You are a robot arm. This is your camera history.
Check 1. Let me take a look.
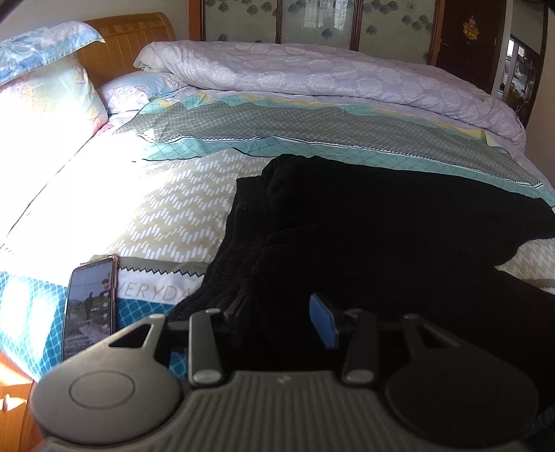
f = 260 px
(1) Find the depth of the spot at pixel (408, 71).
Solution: 0.849 m
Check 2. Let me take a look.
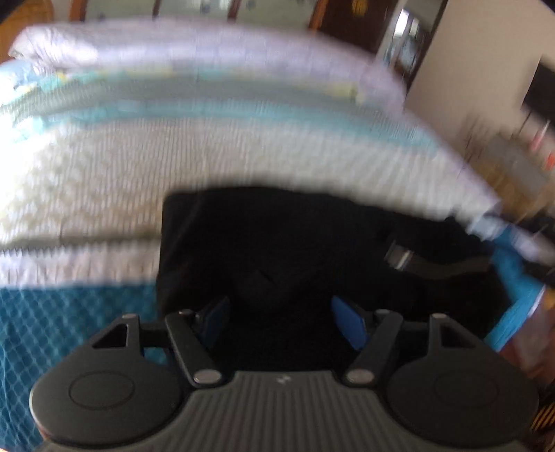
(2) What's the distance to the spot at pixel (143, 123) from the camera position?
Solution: 0.345 m
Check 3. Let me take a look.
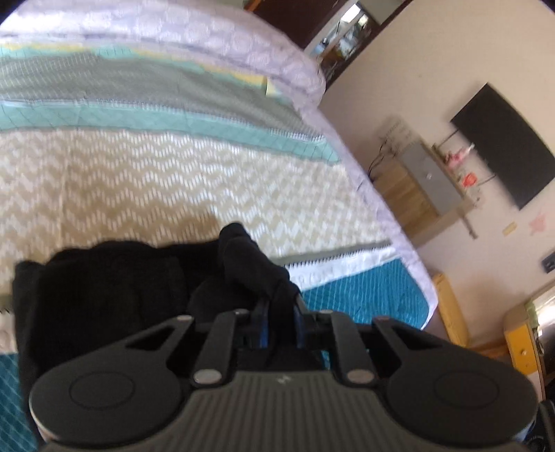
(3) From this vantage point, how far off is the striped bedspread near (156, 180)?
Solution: 0.316 m
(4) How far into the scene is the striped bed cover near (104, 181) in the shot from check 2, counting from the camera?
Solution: 0.239 m
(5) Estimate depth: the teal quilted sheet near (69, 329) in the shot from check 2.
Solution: 0.128 m
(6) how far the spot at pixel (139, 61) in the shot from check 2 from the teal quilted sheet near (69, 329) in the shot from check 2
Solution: 0.909 m
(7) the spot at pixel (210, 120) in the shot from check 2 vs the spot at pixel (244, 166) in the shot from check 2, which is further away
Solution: The spot at pixel (210, 120) in the shot from check 2
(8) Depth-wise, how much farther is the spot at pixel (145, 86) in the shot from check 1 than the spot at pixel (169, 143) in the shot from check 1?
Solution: 0.214 m
